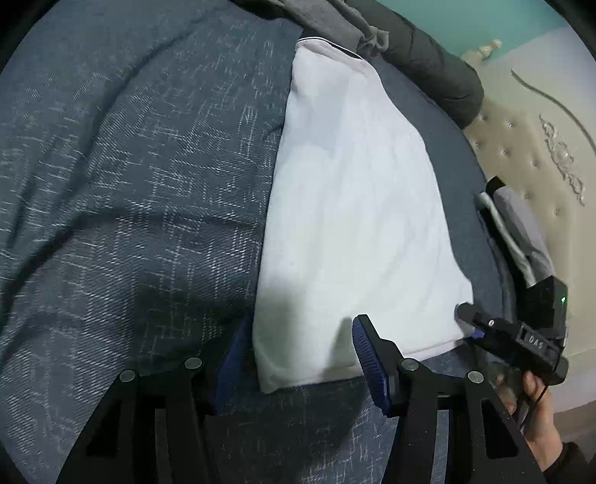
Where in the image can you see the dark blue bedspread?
(128, 185)

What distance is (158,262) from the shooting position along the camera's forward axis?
8.3 centimetres

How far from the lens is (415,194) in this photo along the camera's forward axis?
20.3 cm

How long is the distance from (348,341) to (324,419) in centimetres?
4.6

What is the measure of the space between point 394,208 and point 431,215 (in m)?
0.068

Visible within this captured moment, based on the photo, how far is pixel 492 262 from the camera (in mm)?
384

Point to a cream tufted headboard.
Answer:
(530, 147)

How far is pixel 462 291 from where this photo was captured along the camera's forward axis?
0.685 ft

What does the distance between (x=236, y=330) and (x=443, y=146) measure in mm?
591

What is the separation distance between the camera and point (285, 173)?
0.431ft

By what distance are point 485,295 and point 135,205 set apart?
451mm

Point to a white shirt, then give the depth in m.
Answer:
(357, 224), 0.147 m

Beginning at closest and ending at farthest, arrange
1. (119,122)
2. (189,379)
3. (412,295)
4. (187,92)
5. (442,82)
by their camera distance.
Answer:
(189,379)
(119,122)
(187,92)
(412,295)
(442,82)

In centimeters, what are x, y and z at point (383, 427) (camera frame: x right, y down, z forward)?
(5.4, 11.8, 10.8)

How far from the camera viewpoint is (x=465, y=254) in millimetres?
286

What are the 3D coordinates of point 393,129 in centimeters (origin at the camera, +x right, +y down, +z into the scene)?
(10.3, -12.4, 22.2)

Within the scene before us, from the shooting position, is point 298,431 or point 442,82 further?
point 442,82

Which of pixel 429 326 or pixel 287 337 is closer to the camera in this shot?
pixel 287 337

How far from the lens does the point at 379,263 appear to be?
148 mm

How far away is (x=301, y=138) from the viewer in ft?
0.487
